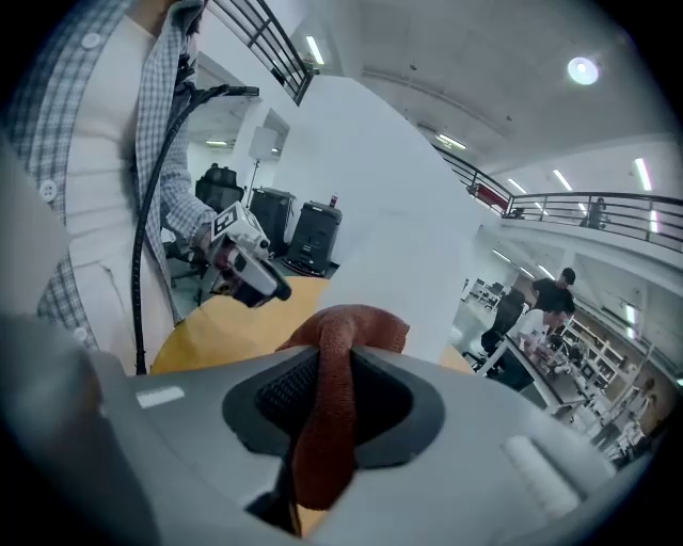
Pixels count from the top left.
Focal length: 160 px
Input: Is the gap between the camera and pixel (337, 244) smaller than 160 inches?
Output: yes
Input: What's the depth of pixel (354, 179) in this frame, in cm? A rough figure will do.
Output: approximately 229 centimeters
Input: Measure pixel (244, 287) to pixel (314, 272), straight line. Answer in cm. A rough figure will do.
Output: approximately 194 centimeters
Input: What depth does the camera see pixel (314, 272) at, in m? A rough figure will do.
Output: approximately 2.16 meters
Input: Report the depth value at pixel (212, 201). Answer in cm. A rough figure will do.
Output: approximately 121 centimeters
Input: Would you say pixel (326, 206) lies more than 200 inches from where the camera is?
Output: no
